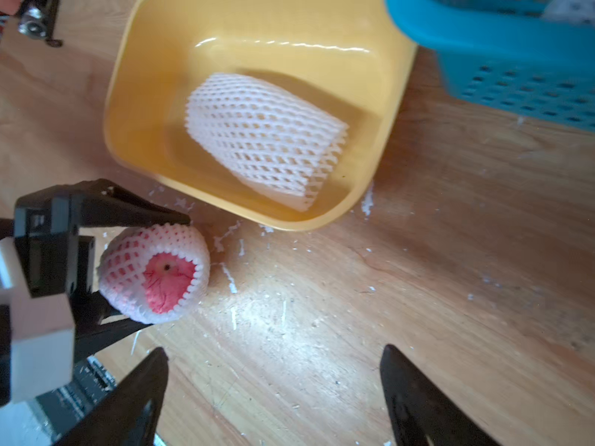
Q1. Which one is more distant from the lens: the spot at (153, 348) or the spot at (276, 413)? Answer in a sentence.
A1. The spot at (153, 348) is farther.

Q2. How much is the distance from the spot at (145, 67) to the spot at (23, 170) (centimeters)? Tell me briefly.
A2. roughly 33.6 cm

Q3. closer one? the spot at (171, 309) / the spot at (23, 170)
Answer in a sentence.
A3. It looks like the spot at (171, 309) is nearer.

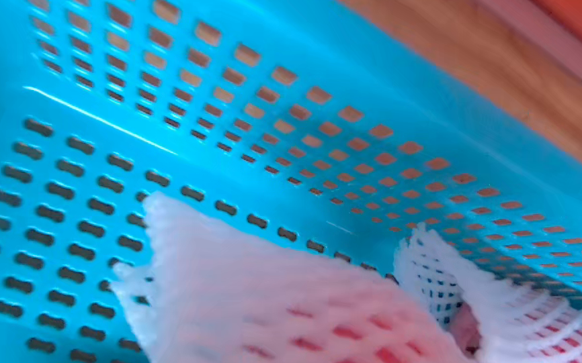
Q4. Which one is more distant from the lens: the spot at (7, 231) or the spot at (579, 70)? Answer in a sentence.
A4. The spot at (579, 70) is farther.

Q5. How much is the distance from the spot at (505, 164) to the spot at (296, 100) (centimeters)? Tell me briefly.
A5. roughly 6.2 cm

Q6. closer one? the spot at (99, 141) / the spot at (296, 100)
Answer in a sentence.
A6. It looks like the spot at (296, 100) is nearer.

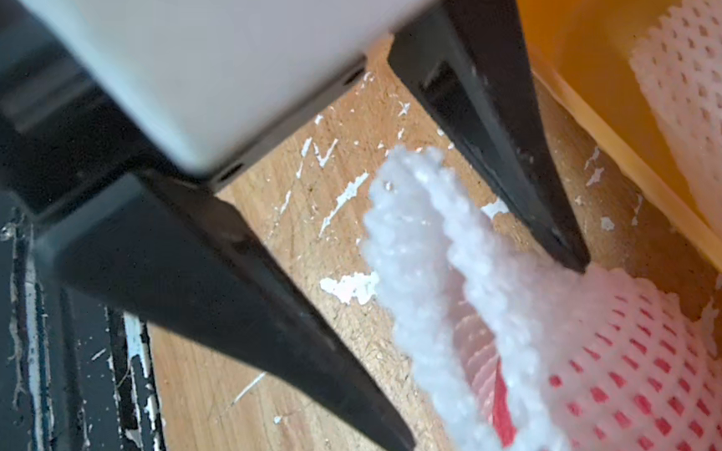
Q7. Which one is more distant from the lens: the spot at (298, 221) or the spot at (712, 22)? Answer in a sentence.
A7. The spot at (298, 221) is farther.

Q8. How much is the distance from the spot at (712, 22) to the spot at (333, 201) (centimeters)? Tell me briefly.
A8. roughly 19.8 cm

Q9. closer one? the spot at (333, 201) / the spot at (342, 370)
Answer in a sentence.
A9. It looks like the spot at (342, 370) is nearer.

